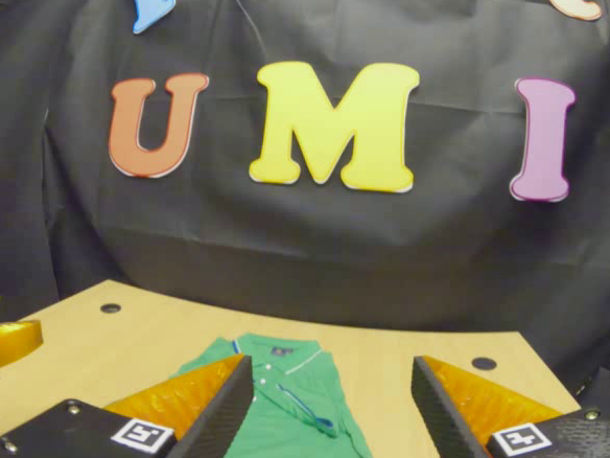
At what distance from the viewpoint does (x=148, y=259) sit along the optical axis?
2.666 ft

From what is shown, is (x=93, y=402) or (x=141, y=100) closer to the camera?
(x=93, y=402)

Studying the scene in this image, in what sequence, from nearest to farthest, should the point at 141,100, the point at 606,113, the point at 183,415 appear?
the point at 183,415 → the point at 606,113 → the point at 141,100

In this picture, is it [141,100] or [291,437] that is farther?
[141,100]

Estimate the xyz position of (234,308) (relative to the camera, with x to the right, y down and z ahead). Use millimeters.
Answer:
(-177, 225, 799)

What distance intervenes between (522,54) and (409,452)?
34.79 inches

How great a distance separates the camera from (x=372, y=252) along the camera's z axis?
688mm

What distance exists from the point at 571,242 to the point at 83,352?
3.449ft

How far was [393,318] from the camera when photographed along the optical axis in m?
0.728

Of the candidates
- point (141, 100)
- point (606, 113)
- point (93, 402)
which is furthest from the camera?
point (141, 100)

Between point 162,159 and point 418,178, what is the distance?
607mm

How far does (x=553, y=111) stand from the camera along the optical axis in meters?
0.533

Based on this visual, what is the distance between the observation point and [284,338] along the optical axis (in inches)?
26.12

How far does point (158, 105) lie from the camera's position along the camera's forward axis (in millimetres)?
754

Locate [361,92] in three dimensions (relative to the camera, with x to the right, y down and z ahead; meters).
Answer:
(0.117, -0.329, 0.651)

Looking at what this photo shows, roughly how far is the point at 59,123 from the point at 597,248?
145.5 centimetres

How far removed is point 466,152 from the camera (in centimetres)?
60.9

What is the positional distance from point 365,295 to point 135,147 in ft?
2.336

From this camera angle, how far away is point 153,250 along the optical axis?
804mm

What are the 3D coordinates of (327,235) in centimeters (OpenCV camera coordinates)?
(4.7, 1.6, 70.2)

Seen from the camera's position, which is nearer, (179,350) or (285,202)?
(179,350)

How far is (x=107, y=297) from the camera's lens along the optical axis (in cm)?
74.1

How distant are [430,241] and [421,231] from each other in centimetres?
3.1
